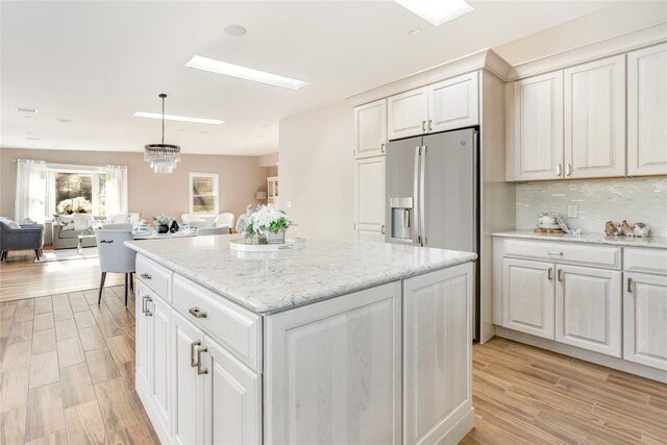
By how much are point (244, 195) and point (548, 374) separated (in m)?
10.2

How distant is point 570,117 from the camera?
2773mm

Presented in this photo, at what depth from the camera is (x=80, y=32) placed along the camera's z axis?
9.48ft

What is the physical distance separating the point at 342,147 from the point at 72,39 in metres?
3.06

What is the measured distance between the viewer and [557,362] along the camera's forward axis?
2.63 meters

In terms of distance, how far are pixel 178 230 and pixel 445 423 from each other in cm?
477

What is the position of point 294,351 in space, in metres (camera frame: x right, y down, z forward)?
(-0.12, 0.38, 1.05)

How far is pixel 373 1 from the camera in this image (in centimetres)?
253

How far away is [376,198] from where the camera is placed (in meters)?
3.88

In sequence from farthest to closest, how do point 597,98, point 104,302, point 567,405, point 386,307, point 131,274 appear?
point 131,274, point 104,302, point 597,98, point 567,405, point 386,307

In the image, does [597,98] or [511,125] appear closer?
[597,98]

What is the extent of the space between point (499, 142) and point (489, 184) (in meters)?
0.42

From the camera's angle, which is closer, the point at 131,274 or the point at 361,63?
the point at 361,63

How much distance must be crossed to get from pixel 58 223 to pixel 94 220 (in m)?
0.74

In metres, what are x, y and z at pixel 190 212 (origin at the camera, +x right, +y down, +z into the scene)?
(-4.37, -0.32, 10.81)

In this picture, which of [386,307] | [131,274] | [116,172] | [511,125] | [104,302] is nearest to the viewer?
[386,307]

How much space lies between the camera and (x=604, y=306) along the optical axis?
2467 millimetres

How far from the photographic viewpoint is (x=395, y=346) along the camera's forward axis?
1387 millimetres

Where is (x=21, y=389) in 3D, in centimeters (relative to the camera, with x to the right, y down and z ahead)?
(-199, 107, 226)

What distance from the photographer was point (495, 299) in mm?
3049

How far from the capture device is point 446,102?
3068 millimetres

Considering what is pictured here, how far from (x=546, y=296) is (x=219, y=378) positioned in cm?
257
